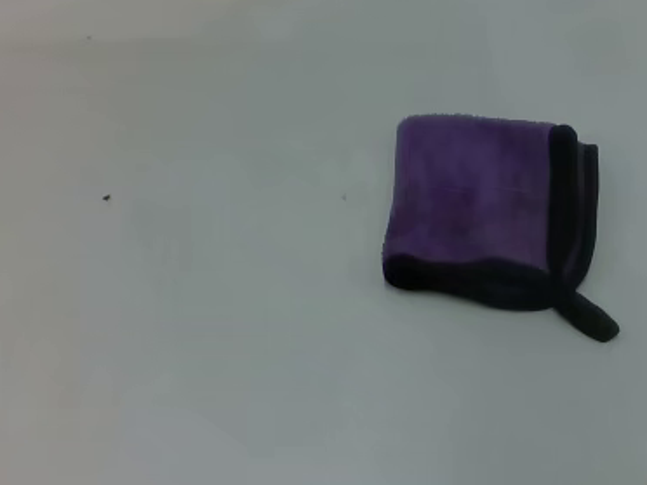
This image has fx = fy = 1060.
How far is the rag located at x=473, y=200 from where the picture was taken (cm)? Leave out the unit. 56.7
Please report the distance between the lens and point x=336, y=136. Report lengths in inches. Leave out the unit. 24.5
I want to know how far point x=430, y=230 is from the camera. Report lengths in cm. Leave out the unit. 55.9
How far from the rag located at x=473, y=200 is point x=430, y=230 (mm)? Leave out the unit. 30
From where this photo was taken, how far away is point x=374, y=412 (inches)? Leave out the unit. 20.4
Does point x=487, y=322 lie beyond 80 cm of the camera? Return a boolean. False
